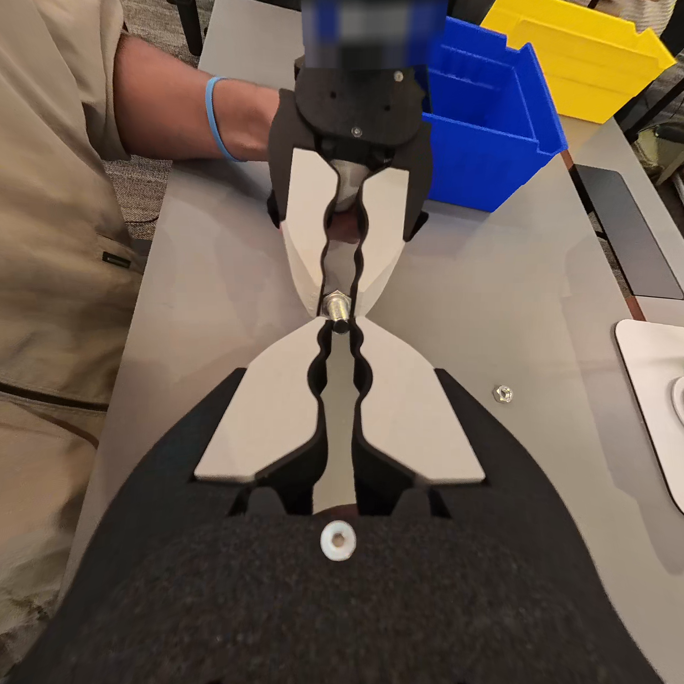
Where along the depth axis is the spot at pixel x=80, y=79, counting from the camera?
a: 114.4 cm
b: 24.8 cm
c: 41.2 cm
d: 68.7 cm
b
does the spot at pixel x=516, y=130 exceed 20 cm in distance from the camera
a: Yes
b: No
a
please estimate depth for the spot at pixel x=202, y=400
a: 14.0 cm
b: 23.8 cm
c: 40.4 cm
d: 8.2 cm
d
How far into the scene is the spot at pixel x=53, y=350, counting from the camera?
a: 24.2 cm
b: 69.4 cm
c: 41.0 cm
a
Is the spot at pixel x=578, y=329 more remote from the camera than the spot at pixel x=377, y=148?
a: Yes
b: No
a
